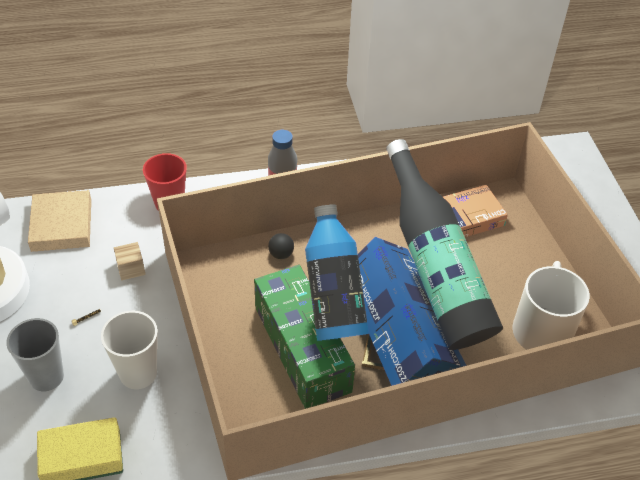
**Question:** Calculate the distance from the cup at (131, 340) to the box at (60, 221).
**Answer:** Roughly 0.28 metres.

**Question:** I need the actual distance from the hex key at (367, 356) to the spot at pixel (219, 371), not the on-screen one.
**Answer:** Best guess: 0.21 metres.

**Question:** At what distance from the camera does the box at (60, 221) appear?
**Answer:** Estimated at 1.39 metres.

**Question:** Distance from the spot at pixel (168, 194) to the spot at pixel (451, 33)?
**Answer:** Close to 1.56 metres.

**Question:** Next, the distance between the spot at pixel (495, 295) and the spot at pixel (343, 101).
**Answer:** Best guess: 1.81 metres.

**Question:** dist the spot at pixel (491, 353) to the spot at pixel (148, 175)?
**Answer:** They're about 0.59 metres apart.

